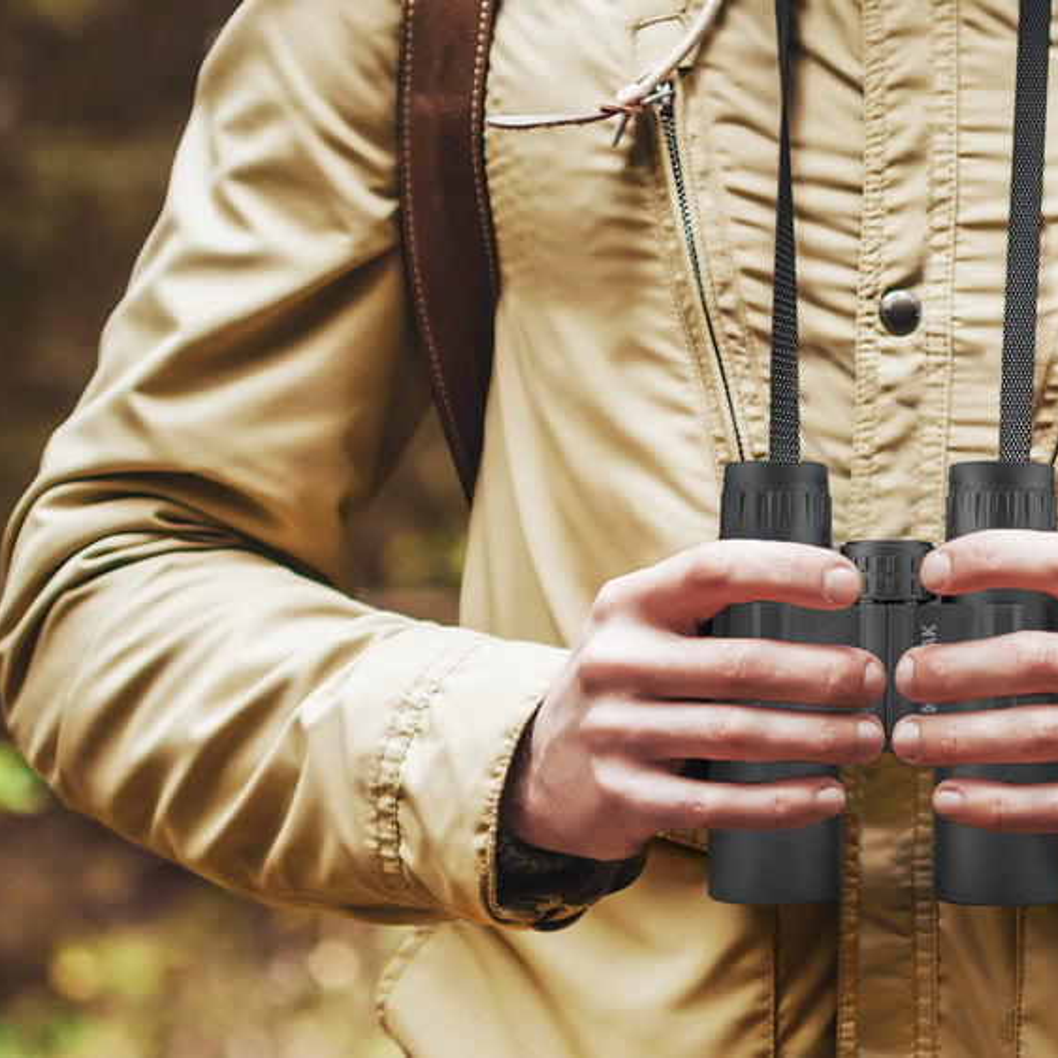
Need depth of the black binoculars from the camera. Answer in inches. 26.0 inches
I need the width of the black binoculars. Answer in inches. 4.3 inches
